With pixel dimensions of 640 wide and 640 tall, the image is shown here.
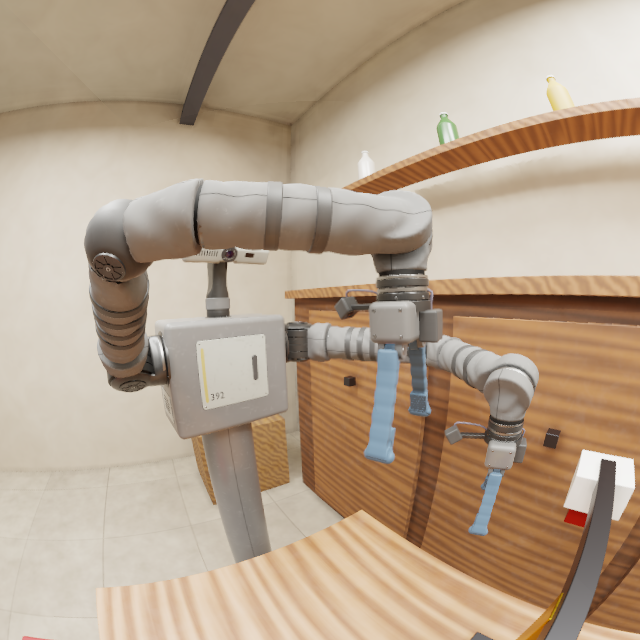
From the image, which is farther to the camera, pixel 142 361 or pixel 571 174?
pixel 571 174

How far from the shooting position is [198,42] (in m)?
1.14

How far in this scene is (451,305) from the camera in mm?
857

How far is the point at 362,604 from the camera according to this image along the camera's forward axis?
324 millimetres

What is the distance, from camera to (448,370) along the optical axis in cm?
55.7

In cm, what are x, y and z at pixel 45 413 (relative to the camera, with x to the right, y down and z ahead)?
(-220.6, 75.1, 136.7)

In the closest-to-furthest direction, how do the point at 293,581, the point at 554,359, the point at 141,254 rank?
the point at 141,254 → the point at 293,581 → the point at 554,359

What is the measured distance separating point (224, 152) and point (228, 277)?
1188 millimetres

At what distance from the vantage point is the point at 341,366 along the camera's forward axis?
1.33m

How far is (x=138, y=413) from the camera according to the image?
185.8cm

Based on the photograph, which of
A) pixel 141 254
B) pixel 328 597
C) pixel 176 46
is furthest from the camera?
pixel 176 46

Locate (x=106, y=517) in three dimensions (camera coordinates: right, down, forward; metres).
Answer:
(-1.402, 1.297, 1.113)

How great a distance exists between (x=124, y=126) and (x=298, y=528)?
3327 mm

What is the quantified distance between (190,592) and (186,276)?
213.0 cm

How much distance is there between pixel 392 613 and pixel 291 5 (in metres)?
2.62

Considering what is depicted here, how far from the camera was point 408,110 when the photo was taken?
1315 mm

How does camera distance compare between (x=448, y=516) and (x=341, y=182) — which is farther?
(x=341, y=182)

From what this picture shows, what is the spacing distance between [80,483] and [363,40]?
3978mm

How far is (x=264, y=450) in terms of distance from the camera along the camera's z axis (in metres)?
1.71

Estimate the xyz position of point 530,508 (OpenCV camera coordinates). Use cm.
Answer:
(65.6, 58.8, 54.9)

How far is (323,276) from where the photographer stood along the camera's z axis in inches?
85.99

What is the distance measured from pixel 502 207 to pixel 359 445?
1.30 meters

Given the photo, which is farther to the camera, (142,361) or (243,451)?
(243,451)
